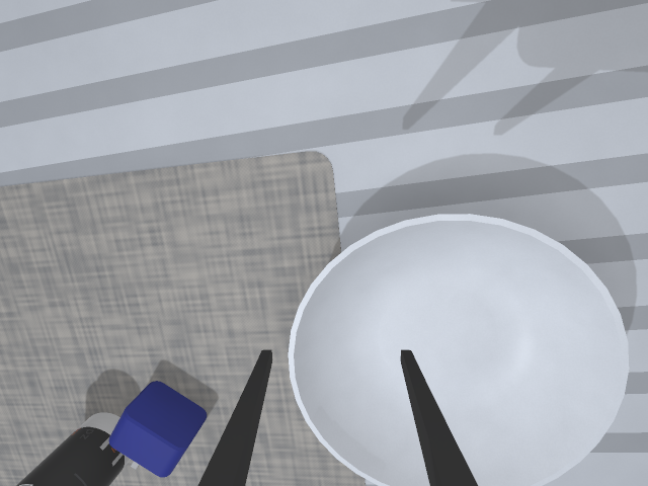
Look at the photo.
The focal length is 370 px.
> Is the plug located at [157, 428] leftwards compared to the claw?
yes
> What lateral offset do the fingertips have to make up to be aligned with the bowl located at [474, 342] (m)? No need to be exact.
0.08 m to the right
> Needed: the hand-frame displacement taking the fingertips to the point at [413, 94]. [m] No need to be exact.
0.04 m to the right, then 0.08 m up, then 0.11 m forward
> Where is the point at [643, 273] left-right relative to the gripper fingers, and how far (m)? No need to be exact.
0.16 m to the right
